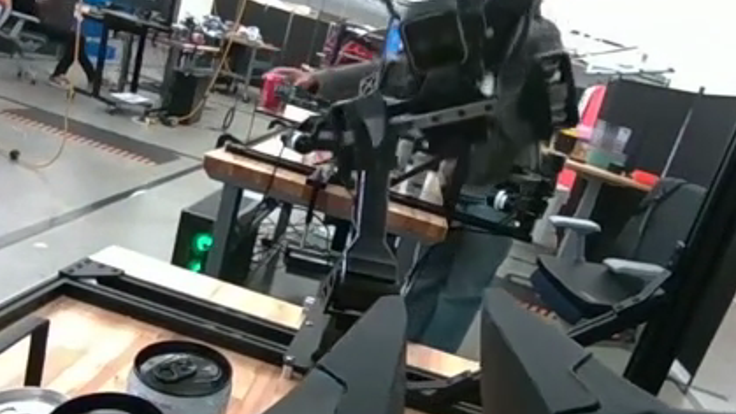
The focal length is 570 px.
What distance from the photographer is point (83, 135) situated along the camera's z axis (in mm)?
4904

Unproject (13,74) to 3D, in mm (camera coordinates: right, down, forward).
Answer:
(-3678, -1374, 5950)

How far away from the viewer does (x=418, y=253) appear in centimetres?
203.7

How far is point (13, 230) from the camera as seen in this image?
2.941 metres

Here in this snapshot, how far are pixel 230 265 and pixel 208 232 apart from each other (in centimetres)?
18.2

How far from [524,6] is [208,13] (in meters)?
5.649

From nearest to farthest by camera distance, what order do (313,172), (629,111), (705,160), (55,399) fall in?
(55,399), (313,172), (705,160), (629,111)

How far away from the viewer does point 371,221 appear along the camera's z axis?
70.4cm

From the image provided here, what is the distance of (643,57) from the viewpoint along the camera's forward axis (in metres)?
4.663

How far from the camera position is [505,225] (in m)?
1.974

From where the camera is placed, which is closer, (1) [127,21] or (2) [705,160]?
(2) [705,160]

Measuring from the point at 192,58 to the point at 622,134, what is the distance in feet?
13.496

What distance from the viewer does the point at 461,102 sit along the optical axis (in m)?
0.443

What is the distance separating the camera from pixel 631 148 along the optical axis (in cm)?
441.7

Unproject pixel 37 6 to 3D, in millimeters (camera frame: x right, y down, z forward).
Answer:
(-3155, -1922, 5500)

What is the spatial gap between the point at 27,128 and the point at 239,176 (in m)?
3.672

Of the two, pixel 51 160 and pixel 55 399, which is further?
pixel 51 160

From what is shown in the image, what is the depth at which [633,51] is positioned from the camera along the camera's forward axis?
15.361 feet

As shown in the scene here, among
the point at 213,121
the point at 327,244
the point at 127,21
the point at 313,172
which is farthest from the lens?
the point at 213,121

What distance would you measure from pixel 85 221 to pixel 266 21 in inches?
117.86

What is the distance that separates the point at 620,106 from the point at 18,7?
5.568m

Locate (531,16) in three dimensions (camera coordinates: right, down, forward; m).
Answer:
(0.135, -0.157, 0.470)

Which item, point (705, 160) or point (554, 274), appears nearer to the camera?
point (554, 274)
